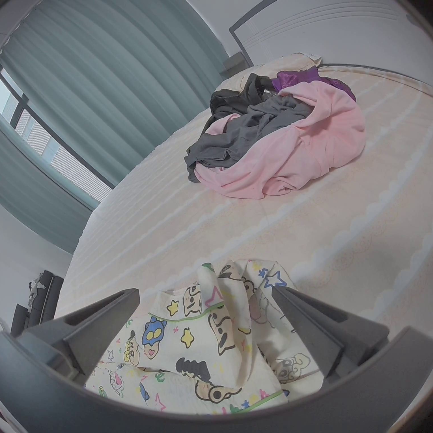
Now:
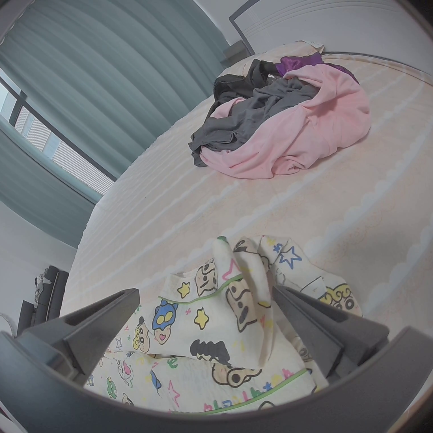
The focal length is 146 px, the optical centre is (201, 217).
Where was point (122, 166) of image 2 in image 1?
[120, 174]
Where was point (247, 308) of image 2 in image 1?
[226, 335]
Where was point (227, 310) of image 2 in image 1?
[210, 333]
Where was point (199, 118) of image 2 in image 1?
[196, 130]
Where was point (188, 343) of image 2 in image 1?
[174, 360]
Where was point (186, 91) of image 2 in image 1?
[185, 101]
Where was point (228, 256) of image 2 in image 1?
[211, 284]
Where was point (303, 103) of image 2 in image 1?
[296, 123]
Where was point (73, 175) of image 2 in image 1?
[71, 180]
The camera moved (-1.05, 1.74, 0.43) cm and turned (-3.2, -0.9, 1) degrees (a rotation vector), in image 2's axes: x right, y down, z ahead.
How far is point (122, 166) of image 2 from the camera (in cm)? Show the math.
In image 1: (120, 174)
Lens distortion: too large to triangulate
Depth ≈ 141.5 cm
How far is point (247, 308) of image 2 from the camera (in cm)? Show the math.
In image 1: (226, 335)
Lens distortion: too large to triangulate
Depth ≈ 9.0 cm
